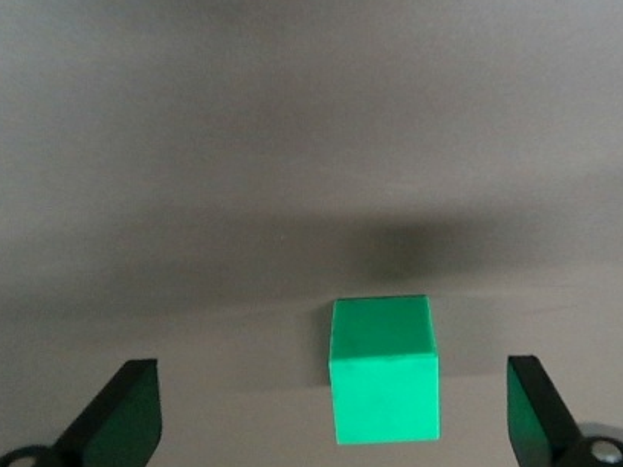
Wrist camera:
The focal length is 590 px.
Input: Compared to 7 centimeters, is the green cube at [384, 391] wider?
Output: no
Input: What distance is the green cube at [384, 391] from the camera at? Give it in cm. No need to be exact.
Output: ~19 centimeters
